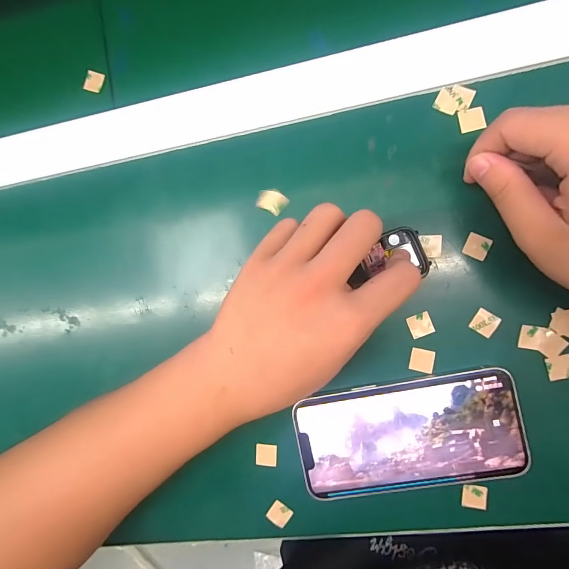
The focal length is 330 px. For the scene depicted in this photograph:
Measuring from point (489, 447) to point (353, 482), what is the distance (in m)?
0.092

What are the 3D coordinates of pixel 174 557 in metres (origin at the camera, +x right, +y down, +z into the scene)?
(-0.360, 0.893, 1.071)

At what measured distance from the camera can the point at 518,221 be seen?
17.7cm

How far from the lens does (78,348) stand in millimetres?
261

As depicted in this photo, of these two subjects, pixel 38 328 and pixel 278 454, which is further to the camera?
pixel 38 328

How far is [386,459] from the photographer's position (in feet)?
0.726

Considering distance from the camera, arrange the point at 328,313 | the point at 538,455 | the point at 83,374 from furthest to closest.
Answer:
1. the point at 83,374
2. the point at 538,455
3. the point at 328,313

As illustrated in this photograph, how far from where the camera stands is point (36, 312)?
0.264 metres

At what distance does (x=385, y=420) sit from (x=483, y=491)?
0.081 m

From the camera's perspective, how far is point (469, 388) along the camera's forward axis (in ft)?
0.704

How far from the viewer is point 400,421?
0.221 metres

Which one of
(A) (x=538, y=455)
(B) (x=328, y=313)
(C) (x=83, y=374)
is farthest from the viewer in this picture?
(C) (x=83, y=374)

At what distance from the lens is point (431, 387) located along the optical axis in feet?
0.722

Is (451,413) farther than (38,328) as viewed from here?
No

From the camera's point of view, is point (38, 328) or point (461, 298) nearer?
point (461, 298)

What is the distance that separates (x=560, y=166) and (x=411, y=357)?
0.134 metres

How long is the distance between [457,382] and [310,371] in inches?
4.39

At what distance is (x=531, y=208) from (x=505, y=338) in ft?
0.301

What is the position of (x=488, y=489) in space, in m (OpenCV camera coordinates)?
(0.137, 0.138, 0.221)

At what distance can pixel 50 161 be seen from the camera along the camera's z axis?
75.8cm

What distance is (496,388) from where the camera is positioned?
213 millimetres

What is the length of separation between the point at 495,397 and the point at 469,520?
0.089m

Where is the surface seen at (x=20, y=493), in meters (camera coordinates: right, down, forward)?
(-0.162, 0.128, 0.201)
